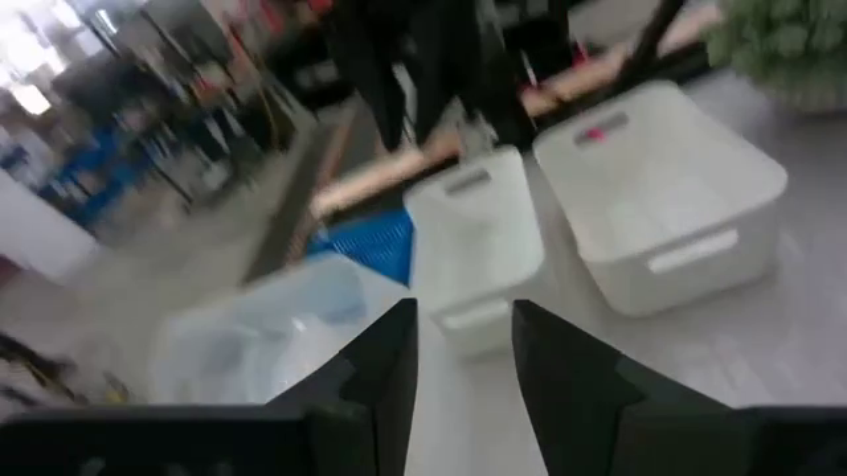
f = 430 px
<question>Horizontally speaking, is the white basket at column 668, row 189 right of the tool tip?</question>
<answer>yes</answer>
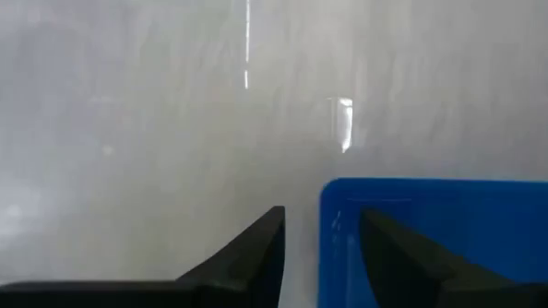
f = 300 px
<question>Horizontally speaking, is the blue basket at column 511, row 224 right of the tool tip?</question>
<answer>yes</answer>
